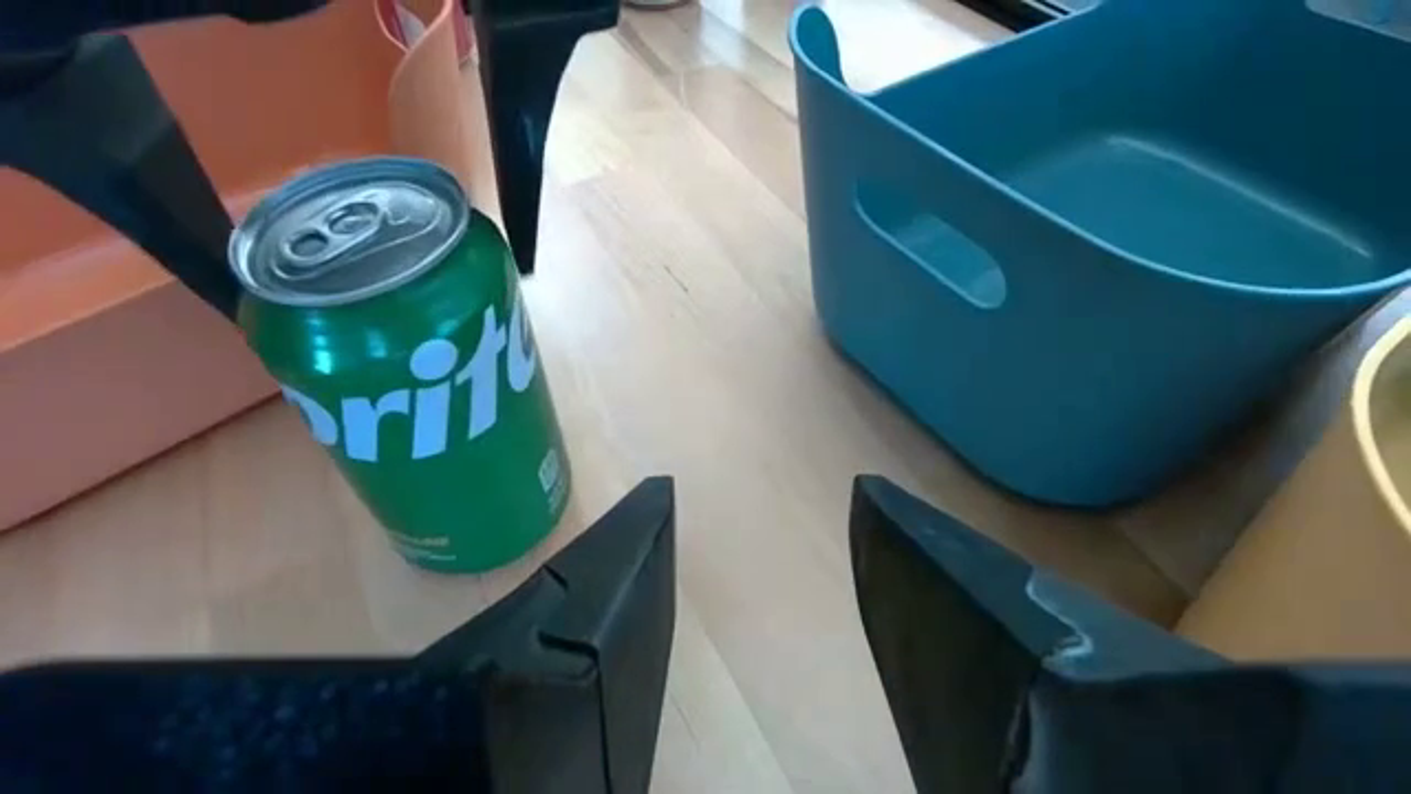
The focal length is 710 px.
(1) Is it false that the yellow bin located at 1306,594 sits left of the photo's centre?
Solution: yes
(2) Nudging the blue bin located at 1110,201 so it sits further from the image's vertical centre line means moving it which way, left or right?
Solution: right
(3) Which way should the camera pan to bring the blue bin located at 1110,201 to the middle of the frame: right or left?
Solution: right
